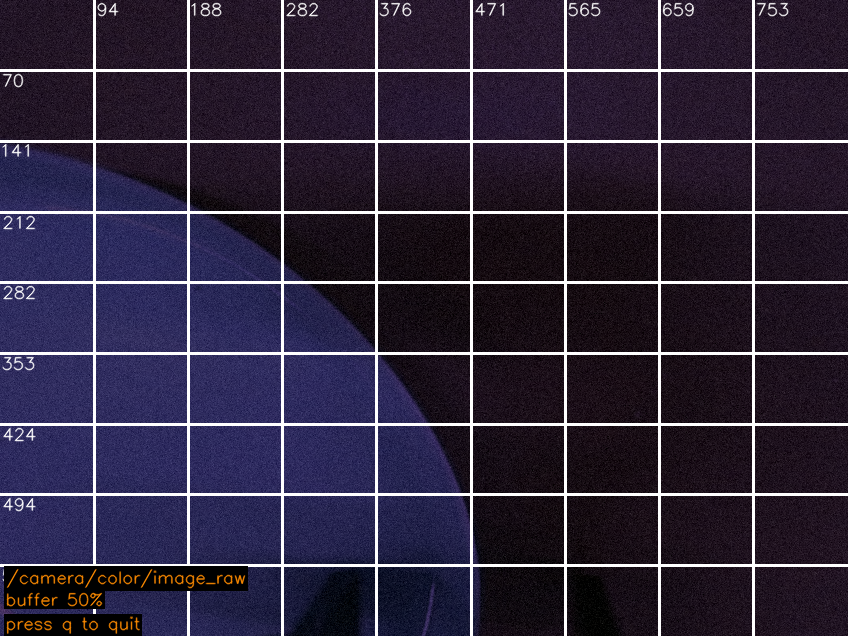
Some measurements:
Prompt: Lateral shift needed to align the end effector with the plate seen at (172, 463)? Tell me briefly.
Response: 7.1 centimeters to the left, more or less.

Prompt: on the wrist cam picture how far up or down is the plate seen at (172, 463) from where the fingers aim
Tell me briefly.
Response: You need 4.2 centimeters up.

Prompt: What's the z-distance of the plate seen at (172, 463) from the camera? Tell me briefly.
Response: About 14.8 centimeters from the camera.

